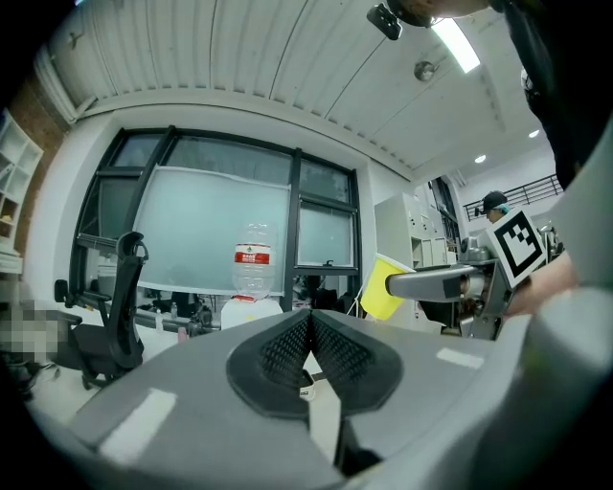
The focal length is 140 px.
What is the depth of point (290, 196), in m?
1.528
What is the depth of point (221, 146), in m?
1.360
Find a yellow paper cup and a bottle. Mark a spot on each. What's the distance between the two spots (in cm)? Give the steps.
Yellow paper cup: pixel (379, 305), depth ≈ 17.1 cm
Bottle: pixel (254, 254), depth ≈ 69.0 cm
Gap in the image plane ≈ 36.1 cm
Depth gap = 69.0 - 17.1 = 51.9 cm
Straight-line distance = √(gap in the image plane² + depth gap²) = √(36.1² + 51.9²) = 63.2 cm
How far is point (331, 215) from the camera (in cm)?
175.1
